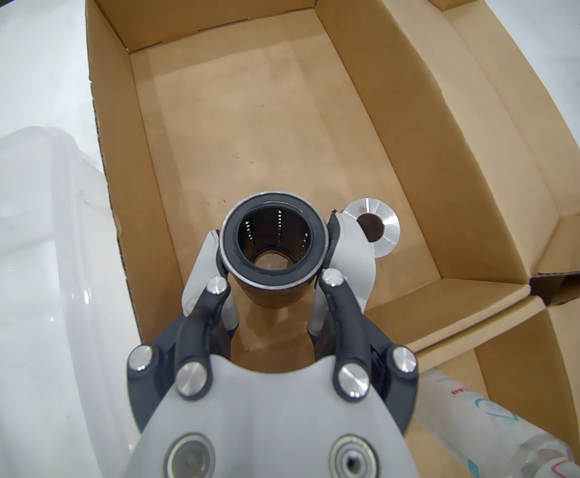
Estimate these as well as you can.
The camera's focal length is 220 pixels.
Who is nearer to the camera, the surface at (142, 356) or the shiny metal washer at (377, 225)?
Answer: The surface at (142, 356).
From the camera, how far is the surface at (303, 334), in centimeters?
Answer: About 16.6 centimeters.
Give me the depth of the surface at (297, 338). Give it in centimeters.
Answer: About 16.4 centimeters.
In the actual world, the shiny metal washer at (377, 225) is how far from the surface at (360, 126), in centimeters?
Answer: About 11.5 centimeters.
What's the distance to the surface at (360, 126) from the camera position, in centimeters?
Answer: About 19.8 centimeters.
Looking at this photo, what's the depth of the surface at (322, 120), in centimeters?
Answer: About 19.8 centimeters.
